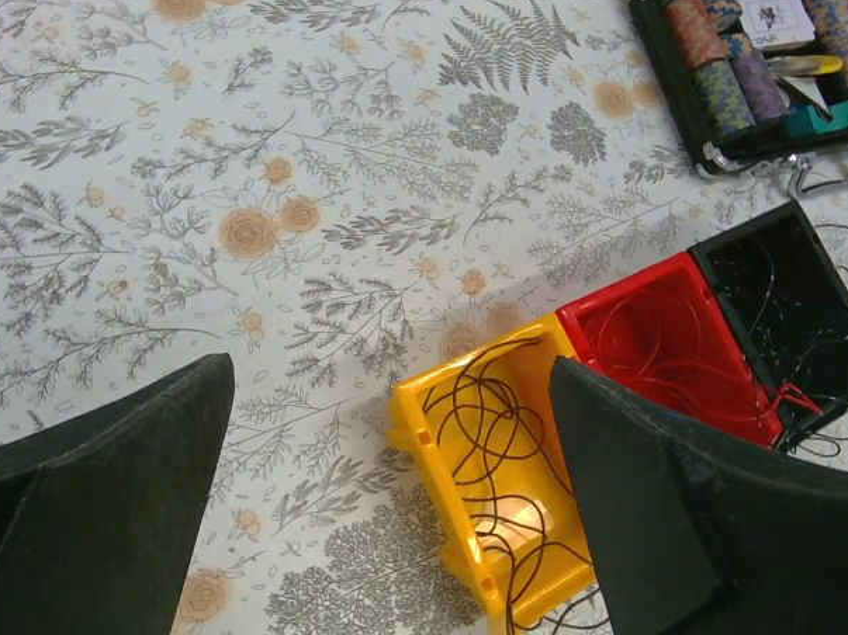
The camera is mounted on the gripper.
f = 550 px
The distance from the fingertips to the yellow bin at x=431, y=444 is 18.1 cm.
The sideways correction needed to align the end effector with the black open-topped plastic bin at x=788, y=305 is 32.8 cm right.
